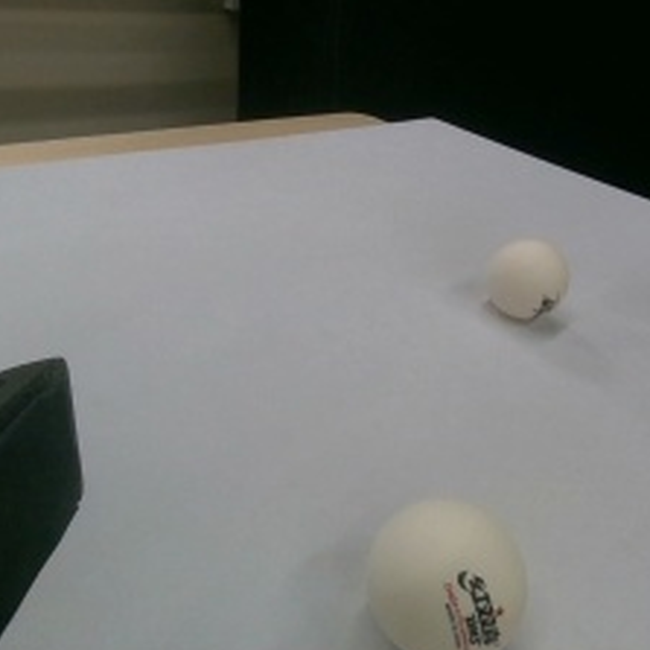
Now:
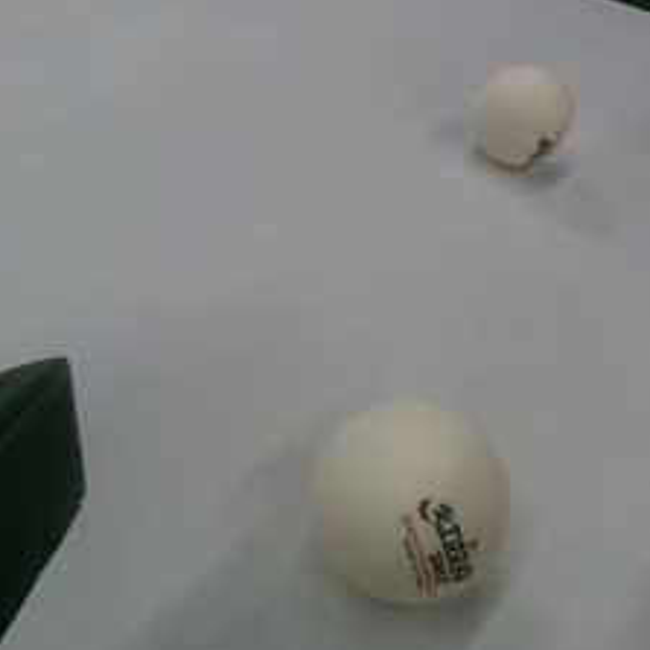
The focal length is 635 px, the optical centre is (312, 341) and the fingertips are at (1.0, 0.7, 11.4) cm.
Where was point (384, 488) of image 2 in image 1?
[429, 563]
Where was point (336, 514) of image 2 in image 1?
[387, 586]
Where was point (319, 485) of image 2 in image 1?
[371, 566]
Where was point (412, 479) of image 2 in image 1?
[452, 556]
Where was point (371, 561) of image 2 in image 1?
[417, 623]
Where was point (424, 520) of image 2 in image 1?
[461, 588]
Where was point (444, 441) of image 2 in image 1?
[477, 529]
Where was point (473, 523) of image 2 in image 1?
[500, 596]
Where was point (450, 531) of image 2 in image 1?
[482, 599]
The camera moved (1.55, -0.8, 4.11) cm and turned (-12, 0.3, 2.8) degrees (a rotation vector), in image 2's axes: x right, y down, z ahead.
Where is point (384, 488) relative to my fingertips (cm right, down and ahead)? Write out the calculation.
In image 1: (429, 563)
Lens distortion: small
With the camera's turn undone = (429, 563) rotated by (12, -0.3, -2.8) degrees = (427, 416)
Disparity in y = 416 - 488 = -72 px
Pixels from centre = 416 - 341 = 75 px
Depth = (focal length × move down - pixels from centre × move ahead) / disparity = (635 × (-0.8) - 75 × 4.11) / (-72) = (-508 - 308.25) / (-72) = -816.25 / (-72) = 11.3 cm
Right of the camera = (x - centre x) × depth / focal length = (384 - 312) × 11.3 / 635 = 1.3 cm
Down from the camera = (y - centre y) × depth / focal length = (488 - 341) × 11.3 / 635 = 2.6 cm
Offset = (right, down, depth) - fingertips = (1.3, 2.6, 11.3) - (1.0, 0.7, 11.4) = (0.3, 1.9, -0.1) cm
Is that point where the fingertips would close? maybe
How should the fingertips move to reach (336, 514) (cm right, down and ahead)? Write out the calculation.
In image 1: (387, 586)
Lens distortion: small
With the camera's turn undone = (387, 586) rotated by (12, -0.3, -2.8) degrees = (388, 439)
Disparity in y = 439 - 514 = -75 px
Pixels from centre = 439 - 341 = 98 px
Depth = (focal length × move down - pixels from centre × move ahead) / disparity = (635 × (-0.8) - 98 × 4.11) / (-75) = (-508 - 402.78) / (-75) = -910.78 / (-75) = 12.1 cm
Right of the camera = (x - centre x) × depth / focal length = (336 - 312) × 12.1 / 635 = 0.5 cm
Down from the camera = (y - centre y) × depth / focal length = (514 - 341) × 12.1 / 635 = 3.3 cm
Offset = (right, down, depth) - fingertips = (0.5, 3.3, 12.1) - (1.0, 0.7, 11.4) = (-0.5, 2.6, 0.7) cm
Is that point where the fingertips would close? no
